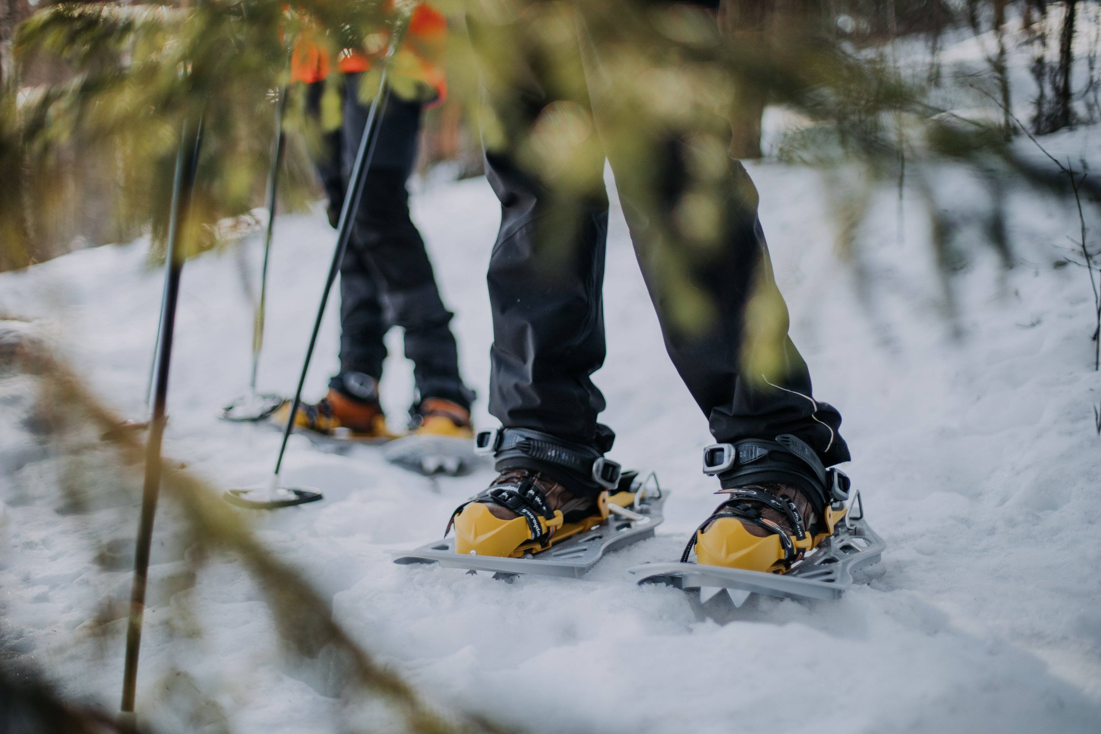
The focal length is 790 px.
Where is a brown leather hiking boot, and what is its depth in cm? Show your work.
Pixel: (547, 490)
Opposite edges: (489, 485), (596, 505)
Size in pixels = √((596 - 489)² + (505 - 485)²) = 109 px
Physical size ≈ 15.2 cm
Depth = focal length × physical size / size in pixels = 790 × 15.2 / 109 = 110.2 cm
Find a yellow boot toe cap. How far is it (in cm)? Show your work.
Pixel: (738, 547)
Opposite edges: (696, 539), (783, 557)
Size in pixels = √((783 - 696)² + (557 - 539)²) = 89 px
Physical size ≈ 10.1 cm
Depth = focal length × physical size / size in pixels = 790 × 10.1 / 89 = 89.7 cm
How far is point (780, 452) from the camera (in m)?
0.997
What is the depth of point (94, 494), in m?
0.551
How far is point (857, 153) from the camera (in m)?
0.528
